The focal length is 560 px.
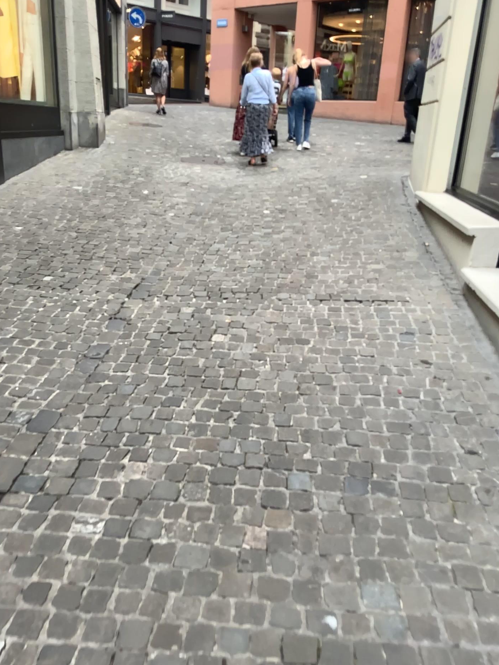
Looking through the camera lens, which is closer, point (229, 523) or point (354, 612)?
point (354, 612)

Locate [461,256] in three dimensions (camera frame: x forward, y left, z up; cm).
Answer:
(417, -157, 56)

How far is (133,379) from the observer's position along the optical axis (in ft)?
9.51

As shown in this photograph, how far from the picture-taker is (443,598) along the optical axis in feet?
5.62

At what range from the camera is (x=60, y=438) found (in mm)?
2433

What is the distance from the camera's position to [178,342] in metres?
3.29

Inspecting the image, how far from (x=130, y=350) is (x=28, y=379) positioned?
22.6 inches

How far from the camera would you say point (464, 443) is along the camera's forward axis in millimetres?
2407

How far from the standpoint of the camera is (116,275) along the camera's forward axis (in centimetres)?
426

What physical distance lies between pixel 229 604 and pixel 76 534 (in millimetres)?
589

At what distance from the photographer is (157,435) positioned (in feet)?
8.09

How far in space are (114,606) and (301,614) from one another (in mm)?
547

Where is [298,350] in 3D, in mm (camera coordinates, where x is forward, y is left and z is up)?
(3200, -279, -101)

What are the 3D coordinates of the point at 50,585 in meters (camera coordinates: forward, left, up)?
(1.72, 0.61, -0.77)

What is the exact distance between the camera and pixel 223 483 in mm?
2174

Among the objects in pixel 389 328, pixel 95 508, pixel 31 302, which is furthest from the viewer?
pixel 31 302

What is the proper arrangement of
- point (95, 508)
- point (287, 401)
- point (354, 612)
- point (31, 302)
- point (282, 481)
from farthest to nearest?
point (31, 302), point (287, 401), point (282, 481), point (95, 508), point (354, 612)

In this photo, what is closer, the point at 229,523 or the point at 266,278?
the point at 229,523

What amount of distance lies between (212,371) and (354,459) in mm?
965

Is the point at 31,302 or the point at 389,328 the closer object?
the point at 389,328

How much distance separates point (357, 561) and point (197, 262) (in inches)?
122

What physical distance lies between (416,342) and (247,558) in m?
1.86

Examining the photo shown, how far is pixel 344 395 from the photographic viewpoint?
2760 millimetres
